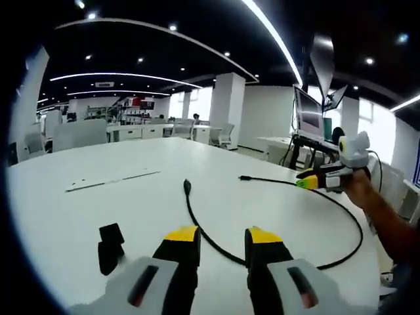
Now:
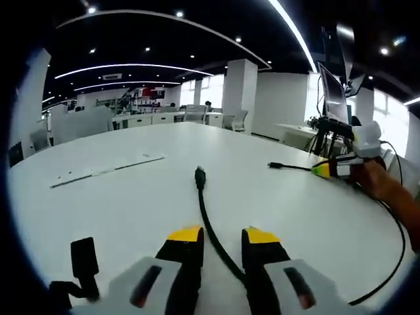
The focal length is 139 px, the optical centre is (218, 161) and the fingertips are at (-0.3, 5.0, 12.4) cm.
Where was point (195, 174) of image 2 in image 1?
[184, 185]
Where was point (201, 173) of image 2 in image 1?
[187, 184]
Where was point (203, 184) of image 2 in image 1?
[188, 191]
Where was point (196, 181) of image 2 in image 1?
[184, 190]
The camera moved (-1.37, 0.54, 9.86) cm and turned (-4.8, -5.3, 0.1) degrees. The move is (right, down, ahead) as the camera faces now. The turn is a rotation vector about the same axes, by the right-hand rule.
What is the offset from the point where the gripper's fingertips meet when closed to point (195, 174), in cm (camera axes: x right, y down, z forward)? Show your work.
In image 1: (184, 185)
Lens distortion: small
With the camera's turn undone = (184, 185) rotated by (4.8, 5.3, -0.1) degrees = (198, 173)
Shift in x = 198 - 195 = 3 px, too small to triangulate
Depth ≈ 21.3 cm
Right of the camera = (x - centre x) * depth / focal length = (195 - 218) * 21.3 / 139 = -3.5 cm
Down from the camera = (y - centre y) * depth / focal length = (174 - 161) * 21.3 / 139 = 2.0 cm
Offset = (right, down, depth) - fingertips = (-3.5, 2.0, 21.3) - (-0.3, 5.0, 12.4) = (-3.2, -3.0, 8.9) cm
Between the fingers? no
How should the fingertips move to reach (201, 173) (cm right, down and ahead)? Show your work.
In image 1: (187, 184)
Lens distortion: small
With the camera's turn undone = (187, 184) rotated by (4.8, 5.3, -0.1) degrees = (201, 172)
Shift in y = 172 - 173 = -1 px, too small to triangulate
Depth ≈ 21.5 cm
Right of the camera = (x - centre x) * depth / focal length = (201 - 218) * 21.5 / 139 = -2.6 cm
Down from the camera = (y - centre y) * depth / focal length = (173 - 161) * 21.5 / 139 = 1.9 cm
Offset = (right, down, depth) - fingertips = (-2.6, 1.9, 21.5) - (-0.3, 5.0, 12.4) = (-2.3, -3.1, 9.1) cm
Between the fingers? no
